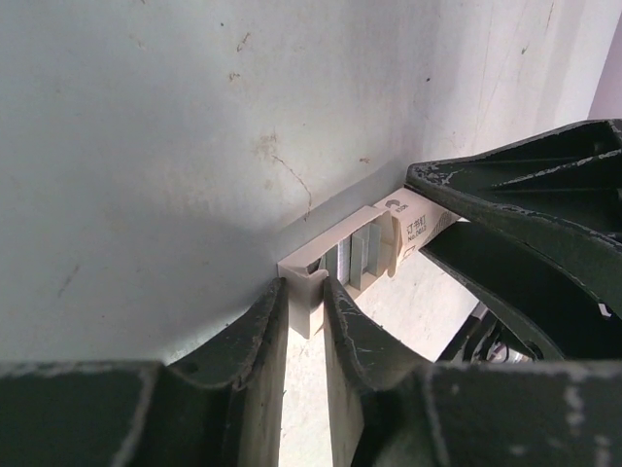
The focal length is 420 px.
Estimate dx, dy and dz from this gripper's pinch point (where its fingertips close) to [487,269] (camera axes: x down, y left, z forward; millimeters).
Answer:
(-3, -80, 34)

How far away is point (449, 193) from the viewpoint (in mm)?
173

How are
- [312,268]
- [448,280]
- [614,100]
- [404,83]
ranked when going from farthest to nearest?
[614,100] > [448,280] > [404,83] > [312,268]

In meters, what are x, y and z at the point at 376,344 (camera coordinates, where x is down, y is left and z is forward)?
(0.023, -0.013, 0.085)

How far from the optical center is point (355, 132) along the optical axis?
157 millimetres

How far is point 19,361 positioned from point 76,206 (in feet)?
0.117

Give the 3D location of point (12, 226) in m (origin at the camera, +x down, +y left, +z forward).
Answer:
(-0.001, 0.057, 0.079)

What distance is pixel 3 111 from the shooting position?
72 mm

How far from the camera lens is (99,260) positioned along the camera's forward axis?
9.5 cm

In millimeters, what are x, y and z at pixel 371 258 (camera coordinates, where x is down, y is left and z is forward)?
(11, -26, 183)

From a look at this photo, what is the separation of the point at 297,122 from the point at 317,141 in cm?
1.3

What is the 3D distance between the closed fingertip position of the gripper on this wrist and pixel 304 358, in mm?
53

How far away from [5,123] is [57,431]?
2.55 inches

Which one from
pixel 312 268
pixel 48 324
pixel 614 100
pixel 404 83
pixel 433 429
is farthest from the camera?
pixel 614 100

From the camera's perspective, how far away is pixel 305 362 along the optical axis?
18.8 centimetres

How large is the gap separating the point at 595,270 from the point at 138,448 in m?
0.139

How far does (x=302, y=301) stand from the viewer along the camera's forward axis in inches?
5.73

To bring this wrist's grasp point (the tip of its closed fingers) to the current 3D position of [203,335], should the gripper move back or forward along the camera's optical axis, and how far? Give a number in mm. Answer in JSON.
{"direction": "back", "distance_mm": 19}

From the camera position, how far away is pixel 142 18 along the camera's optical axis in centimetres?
8.5

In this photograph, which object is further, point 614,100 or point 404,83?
point 614,100

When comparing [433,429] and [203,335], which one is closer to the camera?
[433,429]

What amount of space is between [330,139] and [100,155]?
81mm

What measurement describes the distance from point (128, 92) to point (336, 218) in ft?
0.318

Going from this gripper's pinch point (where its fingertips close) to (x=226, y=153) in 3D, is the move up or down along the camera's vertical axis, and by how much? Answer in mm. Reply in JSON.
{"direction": "up", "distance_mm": 40}

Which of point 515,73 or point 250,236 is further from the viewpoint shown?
point 515,73

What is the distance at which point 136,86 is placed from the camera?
0.088 metres

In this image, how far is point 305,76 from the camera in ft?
0.416
